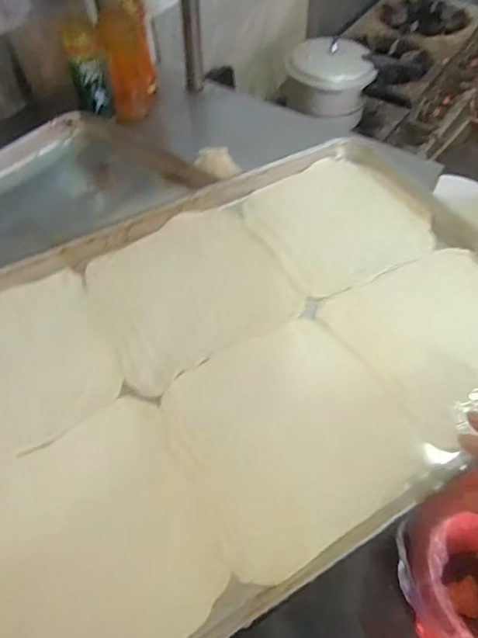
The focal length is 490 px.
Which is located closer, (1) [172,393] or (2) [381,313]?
(1) [172,393]

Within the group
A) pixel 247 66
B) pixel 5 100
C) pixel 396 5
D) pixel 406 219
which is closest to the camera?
pixel 406 219

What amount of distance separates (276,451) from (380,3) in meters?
2.411

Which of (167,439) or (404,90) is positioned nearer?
(167,439)

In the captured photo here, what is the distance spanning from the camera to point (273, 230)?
56.4 cm

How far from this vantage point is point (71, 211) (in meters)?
0.694

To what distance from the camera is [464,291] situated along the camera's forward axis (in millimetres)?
516

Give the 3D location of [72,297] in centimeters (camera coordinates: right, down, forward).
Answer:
(-17.4, -2.2, 50.9)

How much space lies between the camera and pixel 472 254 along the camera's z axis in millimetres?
539

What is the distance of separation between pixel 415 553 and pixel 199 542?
2.721 feet

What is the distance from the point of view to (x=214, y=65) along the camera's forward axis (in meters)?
1.508

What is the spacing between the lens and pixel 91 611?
1.163ft

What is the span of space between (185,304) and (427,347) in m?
0.247

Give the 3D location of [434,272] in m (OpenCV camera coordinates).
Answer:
(0.215, -0.051, 0.533)

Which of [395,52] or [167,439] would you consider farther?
[395,52]

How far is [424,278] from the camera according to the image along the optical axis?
0.529m

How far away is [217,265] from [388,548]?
0.960 m

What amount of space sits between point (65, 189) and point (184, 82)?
482mm

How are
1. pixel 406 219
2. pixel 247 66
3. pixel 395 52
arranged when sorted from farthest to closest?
pixel 395 52
pixel 247 66
pixel 406 219

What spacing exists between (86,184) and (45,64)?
0.521 meters

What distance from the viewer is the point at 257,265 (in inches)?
21.09

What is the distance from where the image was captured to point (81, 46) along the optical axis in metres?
0.839

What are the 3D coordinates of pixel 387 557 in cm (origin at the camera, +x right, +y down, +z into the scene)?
(35.6, 57.2, 116.5)
